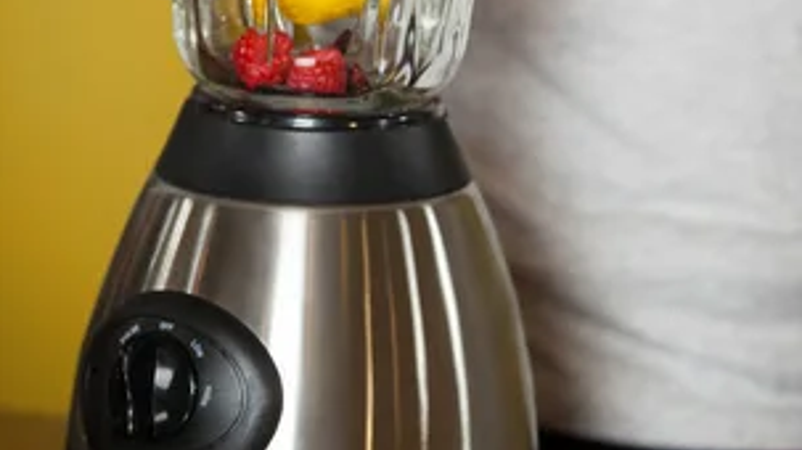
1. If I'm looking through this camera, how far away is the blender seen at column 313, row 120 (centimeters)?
132.6 cm
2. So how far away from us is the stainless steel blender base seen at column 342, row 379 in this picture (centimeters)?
130.7 cm
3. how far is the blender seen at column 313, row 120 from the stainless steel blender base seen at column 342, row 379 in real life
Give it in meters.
0.097 m
